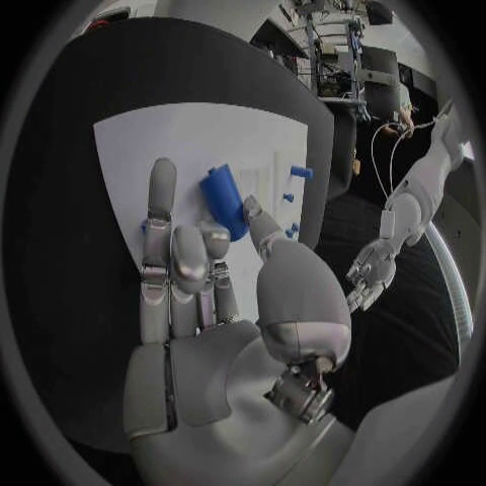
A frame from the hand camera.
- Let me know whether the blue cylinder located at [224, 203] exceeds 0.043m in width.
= No.
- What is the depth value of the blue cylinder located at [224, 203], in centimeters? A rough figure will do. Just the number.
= 12
